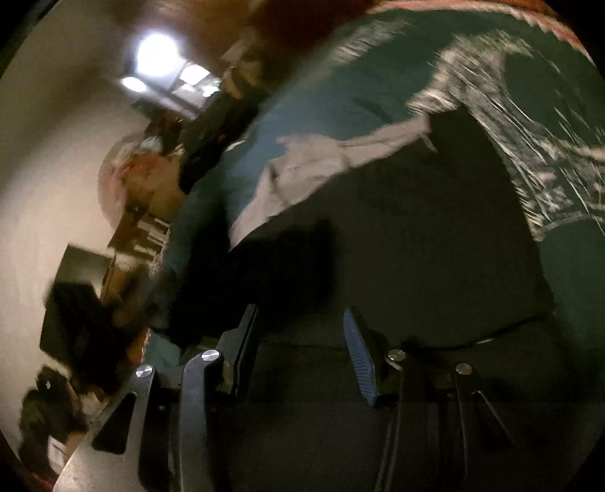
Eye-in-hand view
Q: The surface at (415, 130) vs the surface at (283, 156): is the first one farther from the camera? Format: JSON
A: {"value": false}
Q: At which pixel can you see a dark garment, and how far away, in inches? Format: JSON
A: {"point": [397, 235], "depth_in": 7.1}
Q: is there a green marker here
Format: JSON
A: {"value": false}
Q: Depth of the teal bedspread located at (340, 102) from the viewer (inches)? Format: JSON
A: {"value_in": 13.6}
